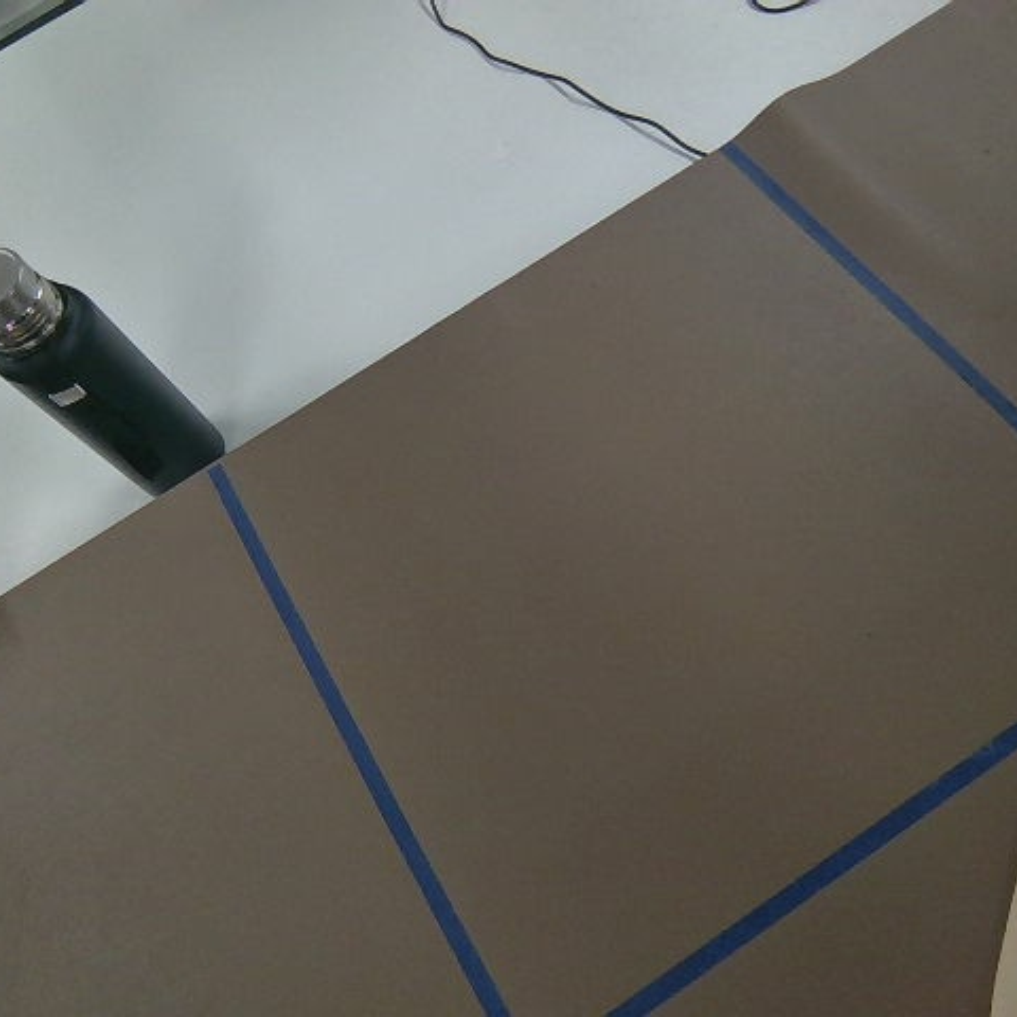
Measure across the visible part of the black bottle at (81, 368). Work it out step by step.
True size ≈ 6.8 cm
Endpoints: (42, 408), (120, 330)
Apparent size = √((120 - 42)² + (408 - 330)²) = 110 px
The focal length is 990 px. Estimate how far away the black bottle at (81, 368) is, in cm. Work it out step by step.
Depth = focal length · true size / apparent size = 990 · 6.8 / 110 = 61.2 cm
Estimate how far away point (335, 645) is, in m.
0.567
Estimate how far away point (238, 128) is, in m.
0.916
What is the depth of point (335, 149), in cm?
88.1
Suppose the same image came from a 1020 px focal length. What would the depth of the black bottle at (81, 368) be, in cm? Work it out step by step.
Depth = focal length · true size / apparent size = 1020 · 6.8 / 110 = 63.1 cm
